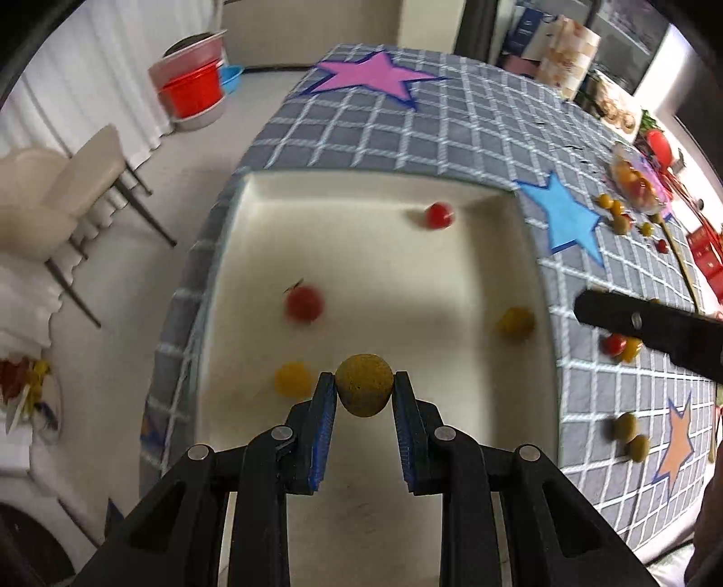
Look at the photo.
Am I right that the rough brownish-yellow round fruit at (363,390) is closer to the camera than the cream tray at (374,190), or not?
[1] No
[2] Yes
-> [2]
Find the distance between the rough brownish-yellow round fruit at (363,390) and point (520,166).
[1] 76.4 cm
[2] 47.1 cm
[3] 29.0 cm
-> [3]
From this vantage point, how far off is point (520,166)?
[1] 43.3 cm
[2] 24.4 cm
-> [2]
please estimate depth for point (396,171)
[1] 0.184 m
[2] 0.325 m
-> [1]
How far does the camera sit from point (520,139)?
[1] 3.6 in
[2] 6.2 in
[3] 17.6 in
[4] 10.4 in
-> [4]
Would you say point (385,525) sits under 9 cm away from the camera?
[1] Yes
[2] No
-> [2]
